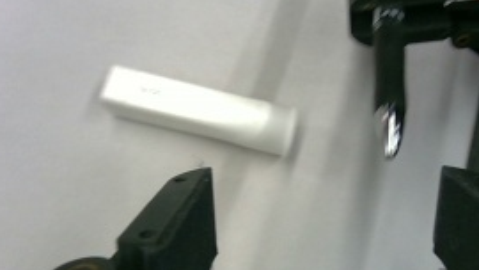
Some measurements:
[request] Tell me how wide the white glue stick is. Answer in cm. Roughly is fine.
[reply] 2 cm
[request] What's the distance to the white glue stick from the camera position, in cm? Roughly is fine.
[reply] 18 cm
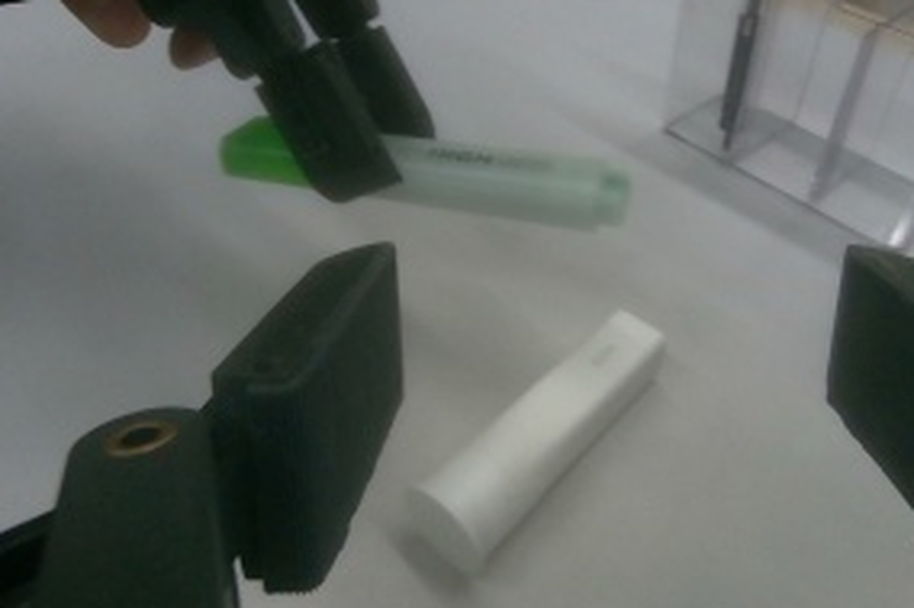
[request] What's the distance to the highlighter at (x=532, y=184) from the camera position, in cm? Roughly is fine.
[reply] 19 cm
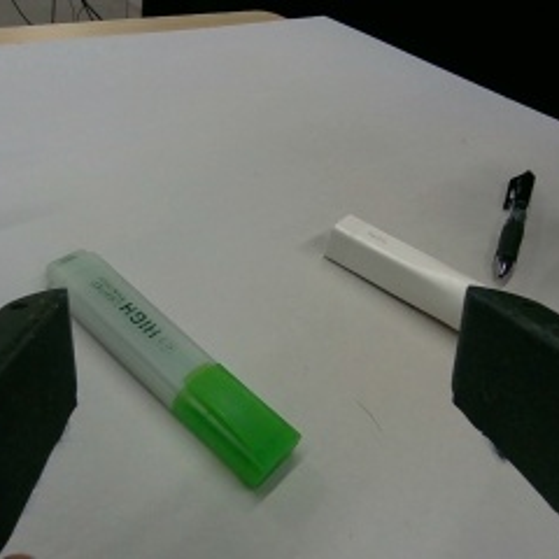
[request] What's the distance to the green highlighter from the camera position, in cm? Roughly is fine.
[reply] 17 cm
